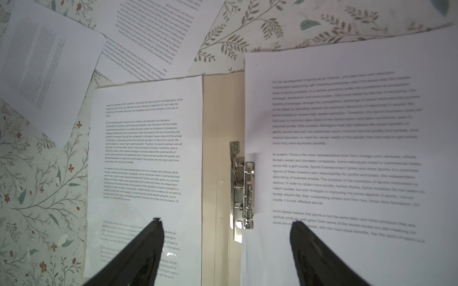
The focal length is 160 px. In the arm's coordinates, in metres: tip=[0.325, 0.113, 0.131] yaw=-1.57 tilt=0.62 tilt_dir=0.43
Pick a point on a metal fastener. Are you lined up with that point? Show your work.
Metal fastener: pixel (241, 188)
Spot straight below the gripper: (248, 193)
Error right in the image ≈ -0.012 m
Error up in the image ≈ 0.001 m
Image right, in the arm's axes = (cos(yaw), sin(yaw)) = (cos(-1.57), sin(-1.57)) = (0.001, -1.000)
Image up, in the arm's axes = (-sin(yaw), cos(yaw)) = (1.000, 0.001)
Move = error right * image right + error up * image up = -0.012 * (0.001, -1.000) + 0.001 * (1.000, 0.001) = (0.001, 0.012) m
Target = tip + move = (0.325, 0.113) + (0.001, 0.012) = (0.326, 0.125) m
Length of the move = sqrt(0.001^2 + 0.012^2) = 0.012 m
Lined up (within 0.02 m)? 0.012 < 0.02, so yes
